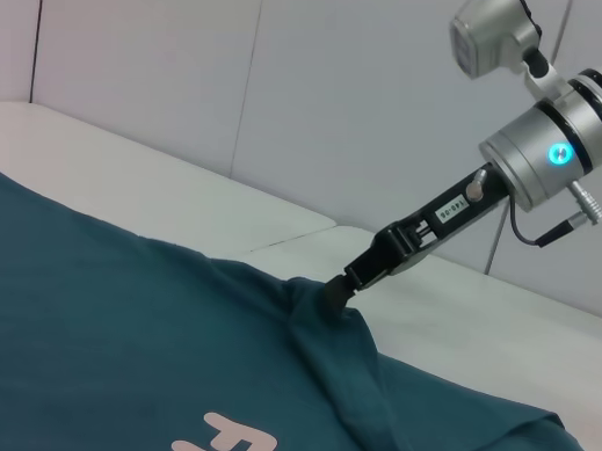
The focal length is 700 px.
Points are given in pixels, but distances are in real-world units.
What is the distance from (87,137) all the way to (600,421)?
772 millimetres

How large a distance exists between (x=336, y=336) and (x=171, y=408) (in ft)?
0.496

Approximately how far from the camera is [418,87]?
84.5 centimetres

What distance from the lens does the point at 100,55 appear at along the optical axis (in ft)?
3.541

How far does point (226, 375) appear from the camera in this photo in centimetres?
46.7

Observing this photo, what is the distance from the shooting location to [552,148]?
0.450m

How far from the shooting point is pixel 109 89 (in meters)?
1.082

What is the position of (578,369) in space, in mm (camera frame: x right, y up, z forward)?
(247, -128, 627)

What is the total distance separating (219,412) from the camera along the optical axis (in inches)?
16.64

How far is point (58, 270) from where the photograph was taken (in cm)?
56.4

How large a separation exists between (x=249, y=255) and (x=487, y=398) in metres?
0.294

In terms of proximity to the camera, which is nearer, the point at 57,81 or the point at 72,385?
the point at 72,385

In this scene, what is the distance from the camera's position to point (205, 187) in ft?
3.014

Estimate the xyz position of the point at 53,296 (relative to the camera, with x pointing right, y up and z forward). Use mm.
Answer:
(-180, -52, 521)

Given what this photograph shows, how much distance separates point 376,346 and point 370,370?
0.071m

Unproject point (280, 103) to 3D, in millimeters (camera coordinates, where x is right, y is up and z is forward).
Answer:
(-28, 162, 942)

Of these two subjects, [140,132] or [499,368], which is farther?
[140,132]

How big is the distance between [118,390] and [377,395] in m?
0.168

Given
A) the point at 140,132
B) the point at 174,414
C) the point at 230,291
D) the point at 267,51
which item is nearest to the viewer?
the point at 174,414

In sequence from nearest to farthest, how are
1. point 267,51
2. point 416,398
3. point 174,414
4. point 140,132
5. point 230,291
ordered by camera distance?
point 174,414 < point 416,398 < point 230,291 < point 267,51 < point 140,132

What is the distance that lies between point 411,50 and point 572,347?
0.388 m

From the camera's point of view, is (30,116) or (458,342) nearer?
(458,342)

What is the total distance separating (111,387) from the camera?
1.390ft
